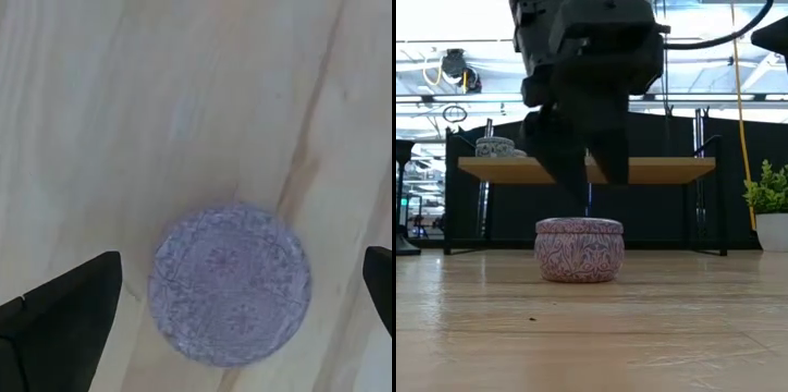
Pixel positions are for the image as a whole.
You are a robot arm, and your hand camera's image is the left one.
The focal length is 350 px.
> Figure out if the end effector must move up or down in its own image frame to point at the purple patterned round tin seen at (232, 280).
down
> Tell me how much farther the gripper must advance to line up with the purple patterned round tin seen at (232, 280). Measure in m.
0.013m
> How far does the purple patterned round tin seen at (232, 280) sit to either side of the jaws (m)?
left 0.001m
